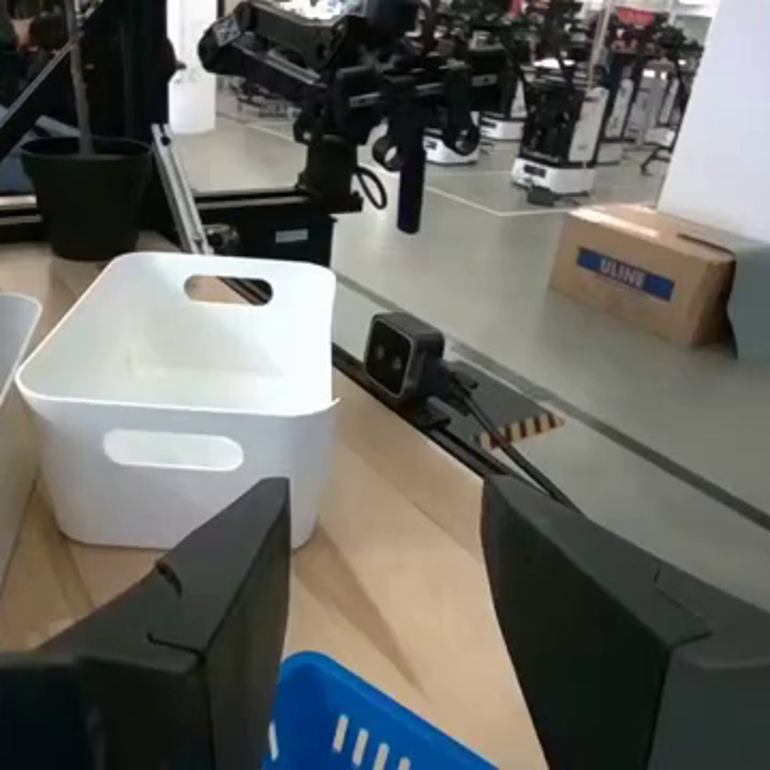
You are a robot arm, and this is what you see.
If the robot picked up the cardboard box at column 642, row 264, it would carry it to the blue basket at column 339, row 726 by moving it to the left in the frame.
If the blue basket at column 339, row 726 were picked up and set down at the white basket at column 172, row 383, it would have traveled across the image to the left.
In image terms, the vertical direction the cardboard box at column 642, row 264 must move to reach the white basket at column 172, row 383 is down.
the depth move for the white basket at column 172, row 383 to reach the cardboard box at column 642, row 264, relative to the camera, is farther
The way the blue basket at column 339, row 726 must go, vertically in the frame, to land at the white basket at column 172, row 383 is up.
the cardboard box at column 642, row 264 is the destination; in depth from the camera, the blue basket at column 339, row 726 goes farther
